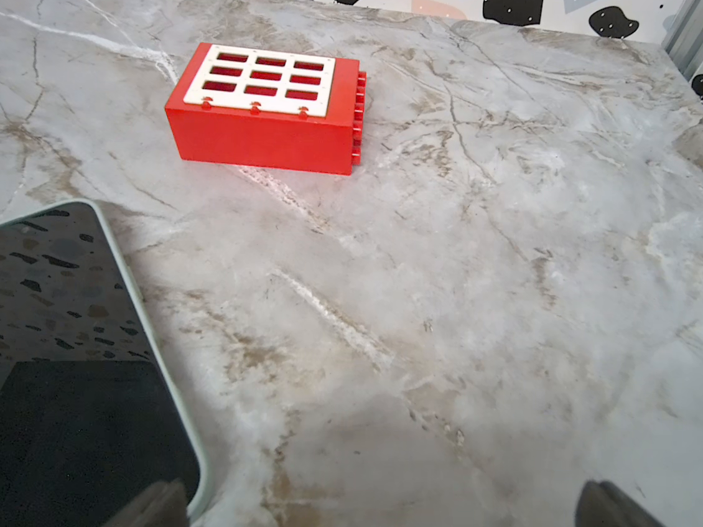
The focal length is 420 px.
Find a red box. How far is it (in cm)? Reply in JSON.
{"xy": [300, 140], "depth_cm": 22.7}
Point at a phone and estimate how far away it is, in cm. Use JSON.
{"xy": [51, 420], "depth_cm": 14.2}
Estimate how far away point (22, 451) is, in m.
0.136
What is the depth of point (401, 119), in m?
0.281
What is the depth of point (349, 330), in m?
0.185
